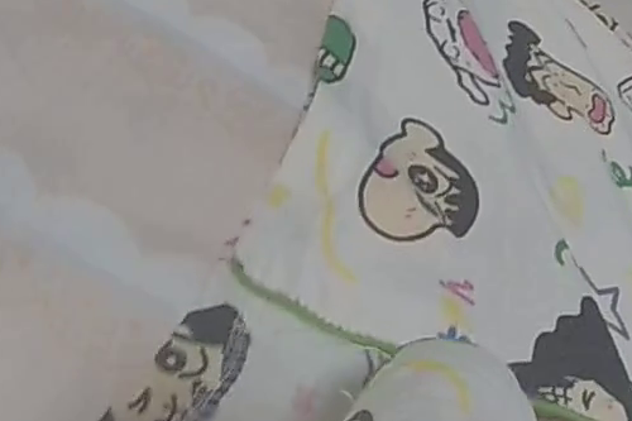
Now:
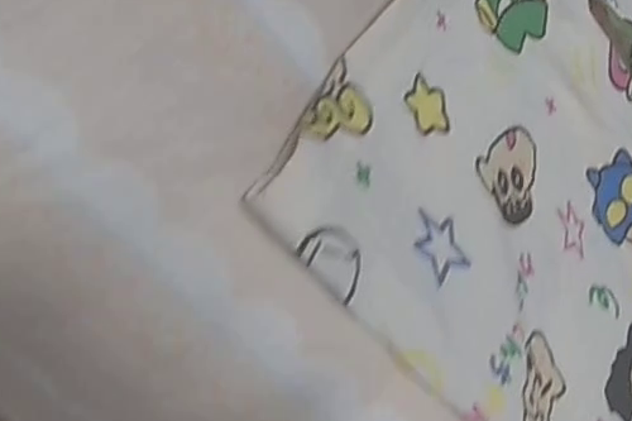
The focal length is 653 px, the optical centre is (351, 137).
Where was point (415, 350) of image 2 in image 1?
out of view
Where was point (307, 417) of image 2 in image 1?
out of view
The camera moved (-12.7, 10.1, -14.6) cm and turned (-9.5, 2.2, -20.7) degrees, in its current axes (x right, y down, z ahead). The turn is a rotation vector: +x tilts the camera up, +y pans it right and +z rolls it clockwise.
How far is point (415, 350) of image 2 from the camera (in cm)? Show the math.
Same point in image 1: out of view, so can't triangulate
Estimated depth ≈ 20.1 cm
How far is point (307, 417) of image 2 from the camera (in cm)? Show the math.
Same point in image 1: out of view, so can't triangulate
Estimated depth ≈ 18.9 cm
